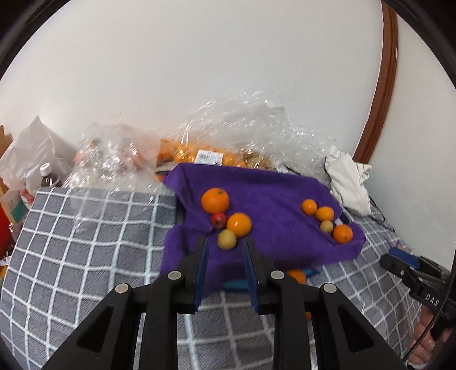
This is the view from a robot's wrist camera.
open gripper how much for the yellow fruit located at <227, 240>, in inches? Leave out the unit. 1.0
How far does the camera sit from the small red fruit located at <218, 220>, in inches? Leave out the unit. 9.6
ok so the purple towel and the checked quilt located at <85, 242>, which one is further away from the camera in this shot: purple towel
